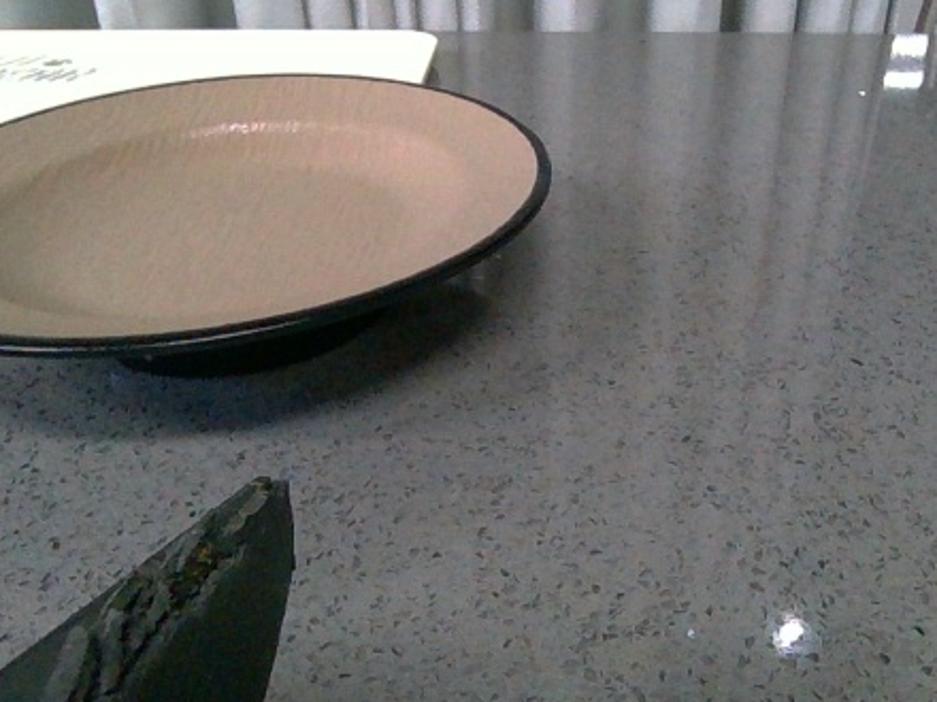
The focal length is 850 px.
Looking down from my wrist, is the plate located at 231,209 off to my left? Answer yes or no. Yes
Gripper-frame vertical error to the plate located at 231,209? Down by 62 millimeters
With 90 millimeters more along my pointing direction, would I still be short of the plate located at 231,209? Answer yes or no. Yes
